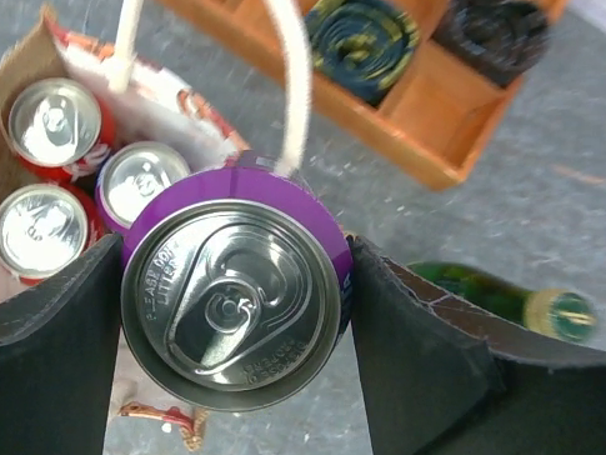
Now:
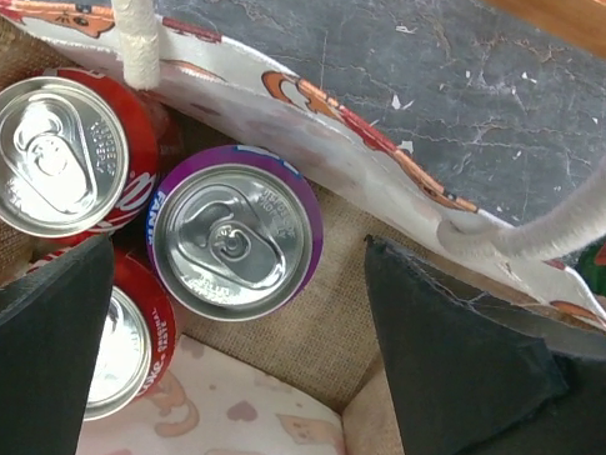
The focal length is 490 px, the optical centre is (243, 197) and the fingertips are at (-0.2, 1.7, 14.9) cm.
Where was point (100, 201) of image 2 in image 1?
[76, 153]
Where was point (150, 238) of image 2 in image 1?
[100, 180]
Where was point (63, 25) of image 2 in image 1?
[86, 52]
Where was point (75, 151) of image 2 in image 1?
[70, 123]
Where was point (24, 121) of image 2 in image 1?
[45, 101]
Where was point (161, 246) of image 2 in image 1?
[105, 186]
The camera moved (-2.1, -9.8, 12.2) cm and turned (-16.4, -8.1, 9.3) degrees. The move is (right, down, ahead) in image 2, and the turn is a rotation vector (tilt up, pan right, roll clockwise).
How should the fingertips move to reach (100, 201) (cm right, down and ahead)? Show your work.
Match in image 1: (76, 153)
Lens distortion: small
With the camera's turn undone = (76, 153) rotated by (16.4, 8.1, -9.3) degrees = (126, 32)
Parallax in y = 32 - 201 = -169 px
Pixels from centre = 32 - 197 = -165 px
Depth = (focal length * move down - pixels from centre * move ahead) / parallax = (490 * (-9.8) - (-165) * 12.2) / (-169) = (-4802 - (-2013)) / (-169) = -2789 / (-169) = 16.5 cm
Right of the camera = (x - centre x) * depth / focal length = (100 - 243) * 16.5 / 490 = -4.8 cm
Down from the camera = (y - centre y) * depth / focal length = (201 - 197) * 16.5 / 490 = 0.1 cm
From the fingertips = (right, down, depth) - fingertips = (-4.8, 0.1, 16.5) - (-0.2, 1.7, 14.9) = (-4.6, -1.6, 1.6) cm
Between the fingers? no
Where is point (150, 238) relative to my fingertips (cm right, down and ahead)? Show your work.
Match in image 1: (100, 180)
Lens distortion: small
With the camera's turn undone = (100, 180) rotated by (16.4, 8.1, -9.3) degrees = (156, 56)
Parallax in y = 56 - 238 = -182 px
Pixels from centre = 56 - 197 = -141 px
Depth = (focal length * move down - pixels from centre * move ahead) / parallax = (490 * (-9.8) - (-141) * 12.2) / (-182) = (-4802 - (-1720.2)) / (-182) = -3081.8 / (-182) = 16.9 cm
Right of the camera = (x - centre x) * depth / focal length = (150 - 243) * 16.9 / 490 = -3.2 cm
Down from the camera = (y - centre y) * depth / focal length = (238 - 197) * 16.9 / 490 = 1.4 cm
From the fingertips = (right, down, depth) - fingertips = (-3.2, 1.4, 16.9) - (-0.2, 1.7, 14.9) = (-3.0, -0.3, 2.0) cm
Between the fingers? maybe
